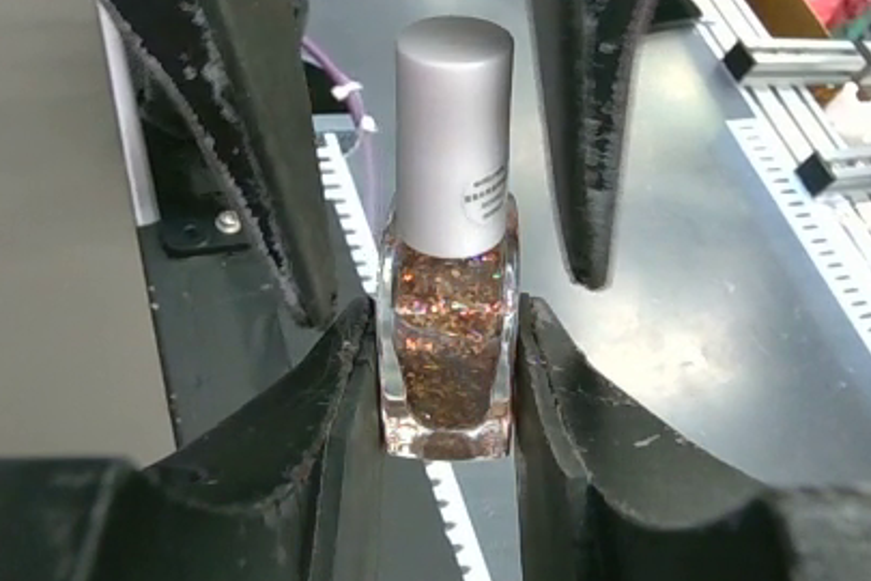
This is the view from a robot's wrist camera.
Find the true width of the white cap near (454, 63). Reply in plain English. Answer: The white cap near (454, 63) is approximately 0.014 m in width.
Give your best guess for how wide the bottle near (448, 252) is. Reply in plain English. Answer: The real width of the bottle near (448, 252) is roughly 0.019 m.
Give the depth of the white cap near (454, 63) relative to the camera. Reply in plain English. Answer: In this image, the depth of the white cap near (454, 63) is roughly 0.100 m.
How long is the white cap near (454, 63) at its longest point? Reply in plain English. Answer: At its longest, the white cap near (454, 63) measures roughly 0.032 m.
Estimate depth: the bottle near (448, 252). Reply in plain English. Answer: The z-distance from the camera to the bottle near (448, 252) is 0.116 m.
